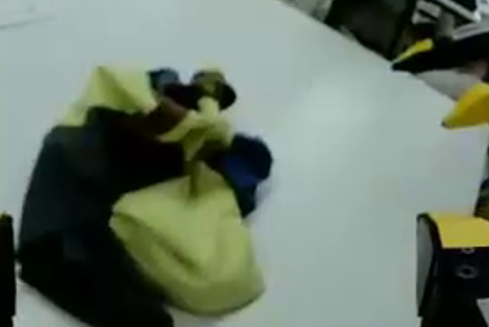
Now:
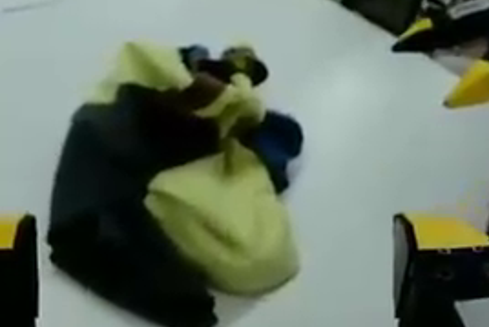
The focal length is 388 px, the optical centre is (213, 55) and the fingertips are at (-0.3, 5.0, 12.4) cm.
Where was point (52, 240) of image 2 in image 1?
[21, 257]
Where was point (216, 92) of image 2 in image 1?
[178, 118]
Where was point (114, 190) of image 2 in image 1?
[79, 212]
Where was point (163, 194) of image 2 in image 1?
[127, 216]
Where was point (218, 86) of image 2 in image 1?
[180, 112]
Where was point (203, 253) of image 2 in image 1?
[163, 273]
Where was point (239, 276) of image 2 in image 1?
[198, 297]
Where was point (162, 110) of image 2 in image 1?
[129, 133]
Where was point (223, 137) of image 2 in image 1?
[189, 161]
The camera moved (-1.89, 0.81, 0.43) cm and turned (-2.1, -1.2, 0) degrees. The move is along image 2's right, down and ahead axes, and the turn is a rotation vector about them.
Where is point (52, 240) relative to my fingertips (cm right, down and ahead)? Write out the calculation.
In image 1: (21, 257)
Lens distortion: too large to triangulate
Depth: about 20.1 cm
Right of the camera: about -9.8 cm
Down from the camera: about 11.2 cm
From the fingertips = (right, down, depth) - fingertips = (-9.8, 11.2, 20.1) - (-0.3, 5.0, 12.4) = (-9.5, 6.2, 7.7) cm
Between the fingers? no
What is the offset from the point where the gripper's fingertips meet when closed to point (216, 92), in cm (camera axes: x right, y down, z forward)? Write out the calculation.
In image 1: (178, 118)
Lens distortion: small
Without the rotation = (178, 118) rotated by (2.1, 1.2, 0) degrees = (186, 103)
Disparity in x = 186 - 216 = -30 px
Pixels from centre = 186 - 213 = -27 px
Depth = (focal length * move right - pixels from centre * move ahead) / disparity = (388 * (-1.89) - (-27) * 0.43) / (-30) = (-733.32 - (-11.61)) / (-30) = -721.71 / (-30) = 24.1 cm
Right of the camera = (x - centre x) * depth / focal length = (216 - 213) * 24.1 / 388 = 0.2 cm
Down from the camera = (y - centre y) * depth / focal length = (92 - 55) * 24.1 / 388 = 2.3 cm
From the fingertips = (right, down, depth) - fingertips = (0.2, 2.3, 24.1) - (-0.3, 5.0, 12.4) = (0.5, -2.7, 11.7) cm
Between the fingers? no
